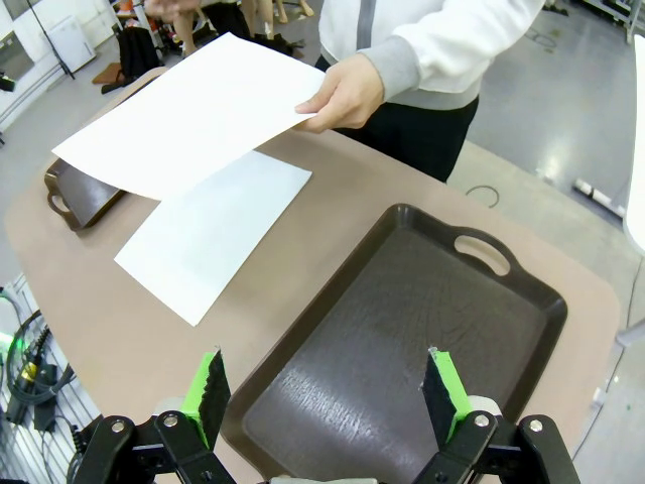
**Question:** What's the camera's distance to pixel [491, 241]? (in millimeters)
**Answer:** 443 millimeters.

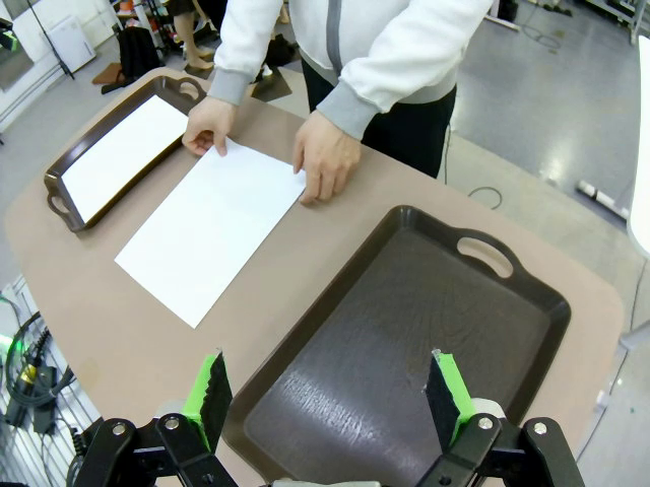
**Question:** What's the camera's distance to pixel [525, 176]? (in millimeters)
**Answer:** 1553 millimeters.

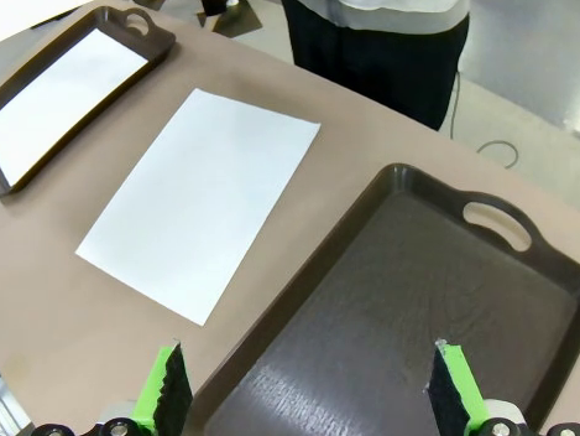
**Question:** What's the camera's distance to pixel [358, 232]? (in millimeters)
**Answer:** 479 millimeters.

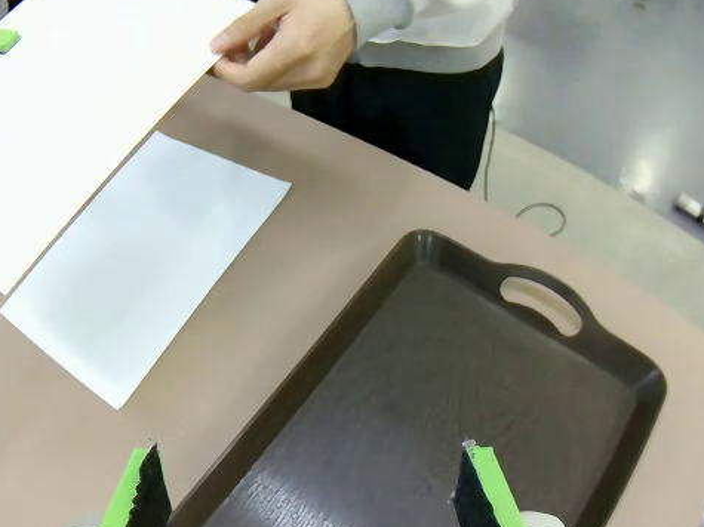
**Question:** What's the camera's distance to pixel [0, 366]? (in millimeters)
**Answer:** 458 millimeters.

